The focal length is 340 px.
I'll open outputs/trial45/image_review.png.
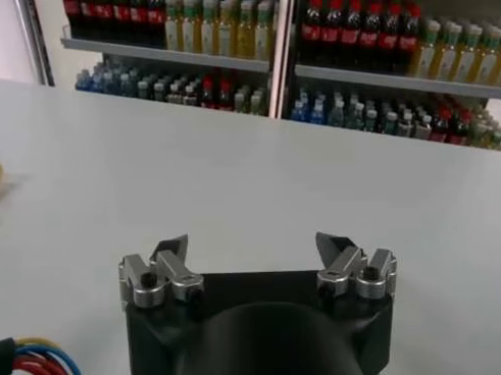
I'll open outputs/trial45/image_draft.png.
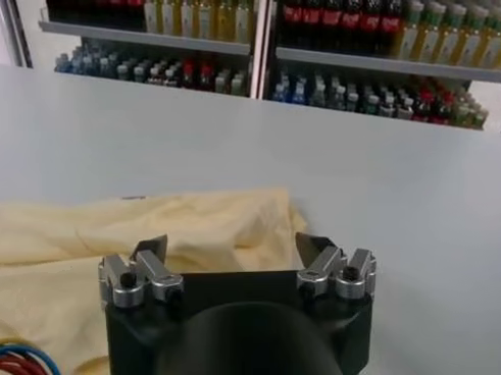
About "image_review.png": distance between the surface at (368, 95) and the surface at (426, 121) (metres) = 0.30
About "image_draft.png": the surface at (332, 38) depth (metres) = 1.33
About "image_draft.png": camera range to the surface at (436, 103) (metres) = 1.42
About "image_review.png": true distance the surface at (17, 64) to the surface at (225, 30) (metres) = 1.72
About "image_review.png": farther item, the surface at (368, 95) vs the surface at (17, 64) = surface at (17, 64)
